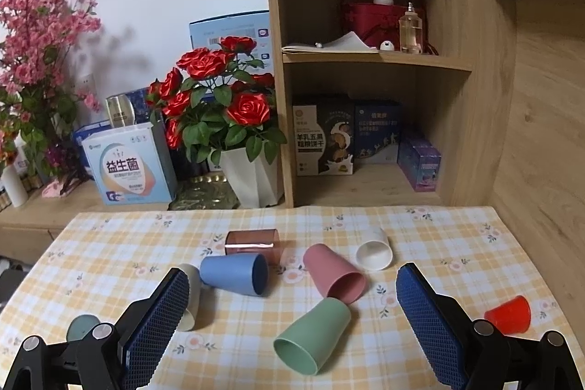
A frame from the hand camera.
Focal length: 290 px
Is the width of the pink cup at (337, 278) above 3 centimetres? Yes.
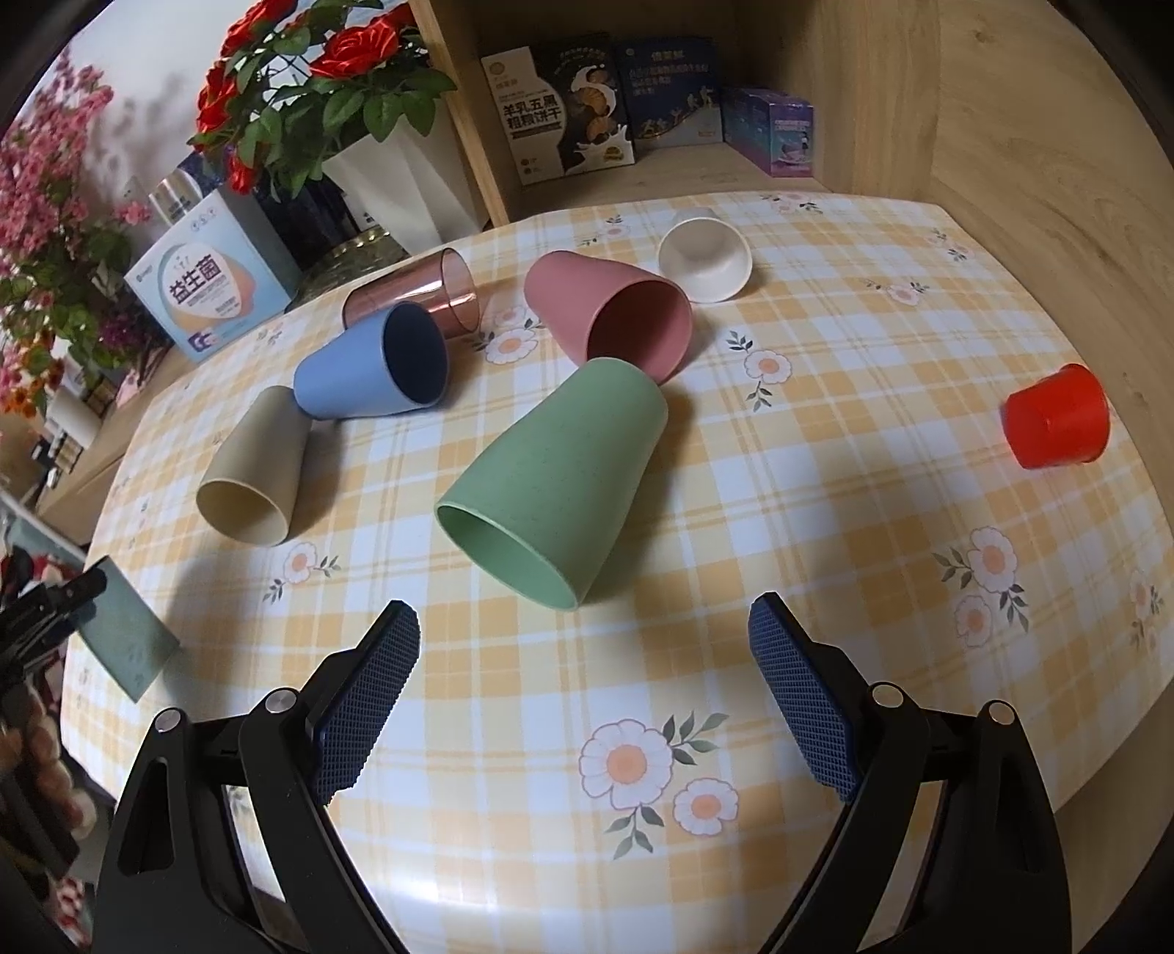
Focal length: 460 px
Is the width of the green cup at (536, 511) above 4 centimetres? Yes.
